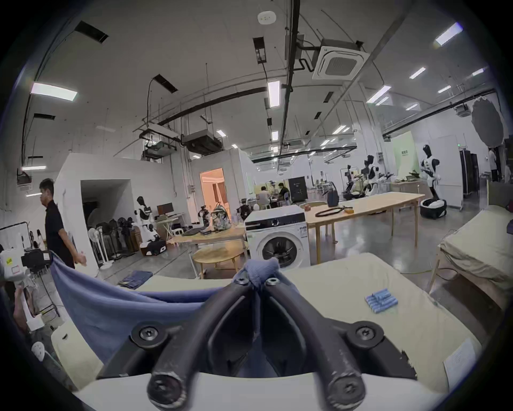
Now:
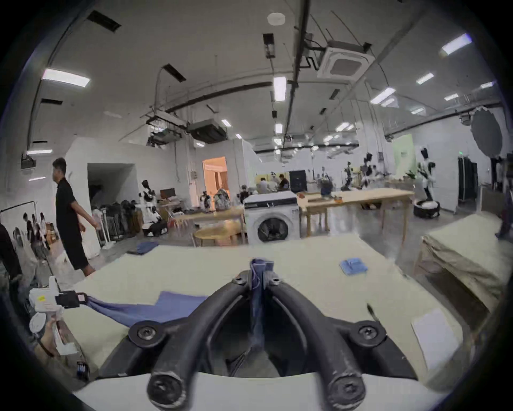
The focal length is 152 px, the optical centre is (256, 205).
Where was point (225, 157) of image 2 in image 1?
[222, 168]
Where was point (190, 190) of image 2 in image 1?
[189, 204]
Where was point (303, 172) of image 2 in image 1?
[302, 178]
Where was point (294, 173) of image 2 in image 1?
[293, 180]
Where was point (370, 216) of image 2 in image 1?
[378, 221]
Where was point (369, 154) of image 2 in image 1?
[370, 156]
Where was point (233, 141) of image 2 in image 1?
[229, 151]
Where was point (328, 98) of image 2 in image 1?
[322, 101]
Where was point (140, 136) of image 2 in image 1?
[134, 150]
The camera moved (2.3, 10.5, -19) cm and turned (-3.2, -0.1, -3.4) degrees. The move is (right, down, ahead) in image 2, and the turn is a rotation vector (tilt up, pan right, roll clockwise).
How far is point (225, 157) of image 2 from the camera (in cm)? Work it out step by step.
In image 1: (222, 168)
Lens distortion: small
Without the rotation = (222, 168) rotated by (3.2, 0.1, 3.4) degrees = (224, 157)
Shift in x = 224 - 225 = -1 px, too small to triangulate
Depth by eye ≈ 651.7 cm
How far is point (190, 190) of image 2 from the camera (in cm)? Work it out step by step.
In image 1: (189, 204)
Lens distortion: small
Without the rotation = (189, 204) rotated by (3.2, 0.1, 3.4) degrees = (190, 192)
Shift in y = 192 - 190 = 2 px, too small to triangulate
Depth by eye ≈ 620.3 cm
